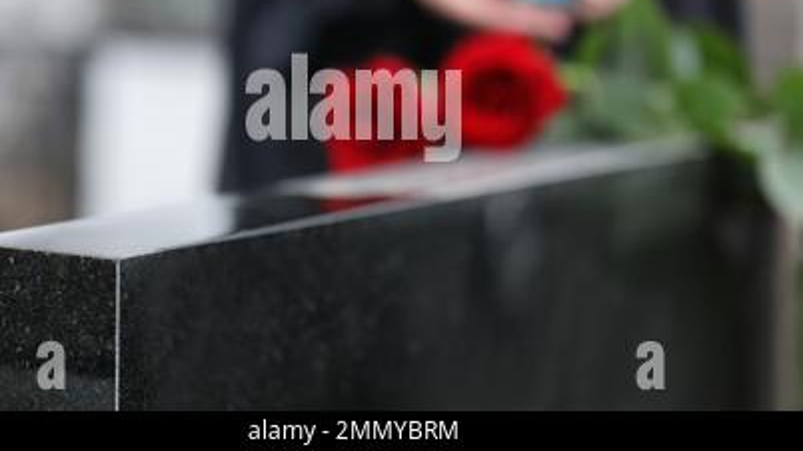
the red rose located at [504, 88] aperture needed: 0.07 m.
width across the green leaf located at [712, 108]: 0.05 m.
more distant of the red rose located at [504, 88] / the black granite tombstone located at [390, 292]: The red rose.
distance camera to the green leaf located at [712, 108]: 1.43 m.
